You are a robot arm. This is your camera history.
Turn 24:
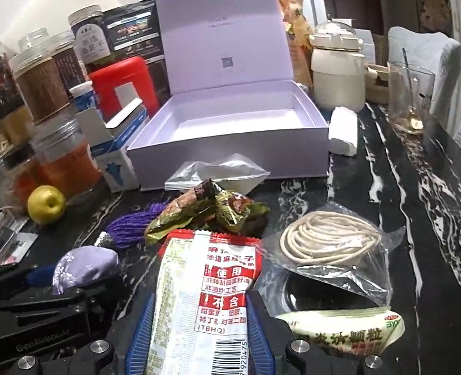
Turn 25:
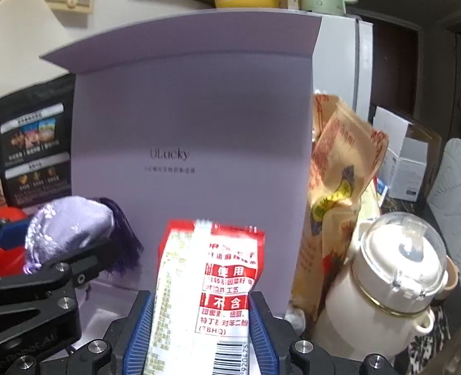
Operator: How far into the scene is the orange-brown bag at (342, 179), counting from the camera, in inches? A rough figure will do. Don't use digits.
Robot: seven inches
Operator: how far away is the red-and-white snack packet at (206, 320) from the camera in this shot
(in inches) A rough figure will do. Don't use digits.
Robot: four inches
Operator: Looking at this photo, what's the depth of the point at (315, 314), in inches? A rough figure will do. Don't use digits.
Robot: eight inches
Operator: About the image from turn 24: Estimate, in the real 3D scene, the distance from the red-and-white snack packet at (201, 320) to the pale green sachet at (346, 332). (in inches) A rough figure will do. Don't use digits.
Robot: three inches
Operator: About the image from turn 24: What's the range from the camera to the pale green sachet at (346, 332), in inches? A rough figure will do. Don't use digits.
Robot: four inches
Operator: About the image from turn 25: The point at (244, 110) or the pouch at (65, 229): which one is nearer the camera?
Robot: the pouch at (65, 229)
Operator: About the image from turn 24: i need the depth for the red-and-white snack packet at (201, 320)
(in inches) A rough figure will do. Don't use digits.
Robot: four inches
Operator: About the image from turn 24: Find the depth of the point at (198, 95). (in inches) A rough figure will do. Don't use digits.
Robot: seventeen inches
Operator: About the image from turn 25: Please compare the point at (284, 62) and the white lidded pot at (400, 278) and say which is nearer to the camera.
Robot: the white lidded pot at (400, 278)
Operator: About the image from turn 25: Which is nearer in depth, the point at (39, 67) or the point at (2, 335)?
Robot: the point at (2, 335)
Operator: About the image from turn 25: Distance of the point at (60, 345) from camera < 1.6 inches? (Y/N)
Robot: N
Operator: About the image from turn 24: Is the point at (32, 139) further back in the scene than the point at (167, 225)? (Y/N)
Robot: Y
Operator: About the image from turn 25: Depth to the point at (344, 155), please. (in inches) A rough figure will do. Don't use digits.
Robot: seven inches
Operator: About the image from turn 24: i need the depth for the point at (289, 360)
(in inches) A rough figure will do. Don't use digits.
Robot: three inches
